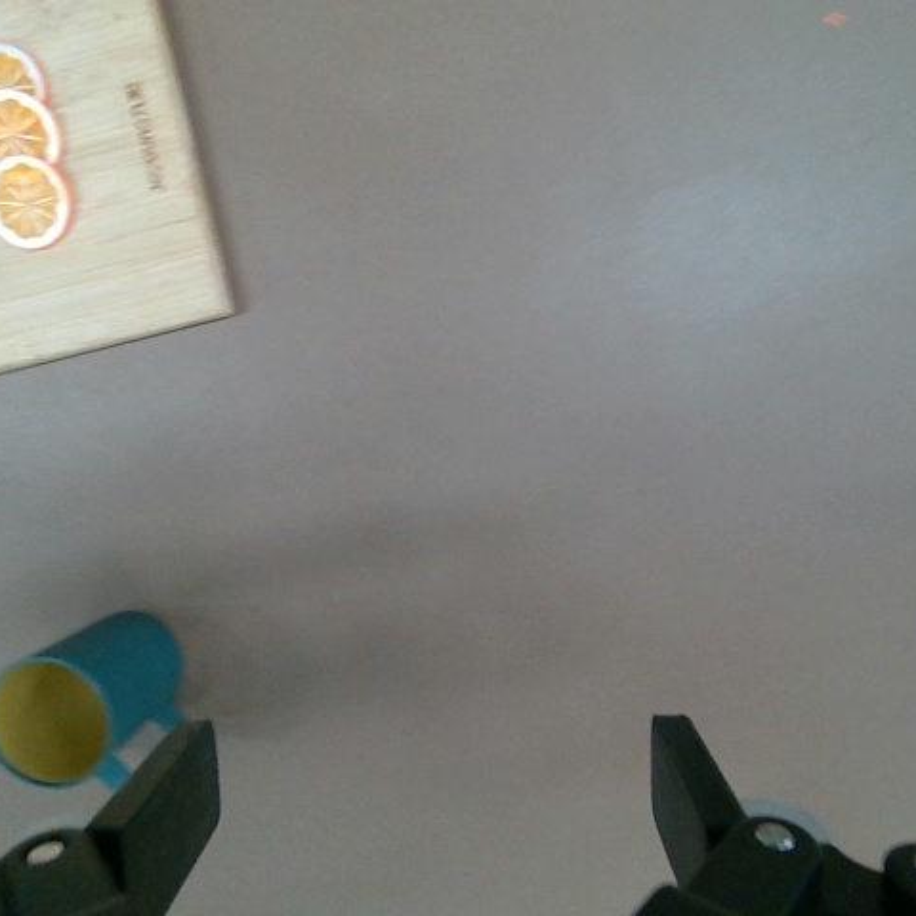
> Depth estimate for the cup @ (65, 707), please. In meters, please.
It's roughly 0.495 metres from the lens.
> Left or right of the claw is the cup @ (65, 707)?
Left.
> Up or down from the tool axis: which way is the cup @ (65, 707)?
Move down.
